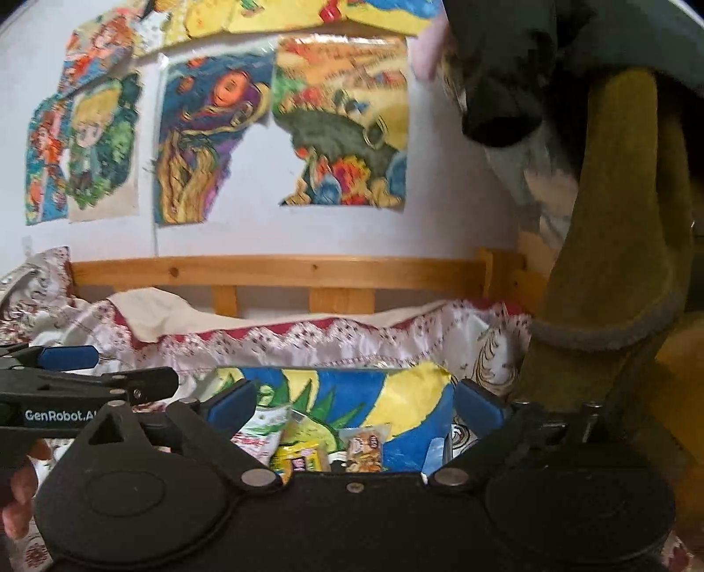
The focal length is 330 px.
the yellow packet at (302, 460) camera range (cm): 30
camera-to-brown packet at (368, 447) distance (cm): 31
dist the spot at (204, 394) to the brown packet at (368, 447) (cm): 27
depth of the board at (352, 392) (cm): 43
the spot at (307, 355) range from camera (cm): 50
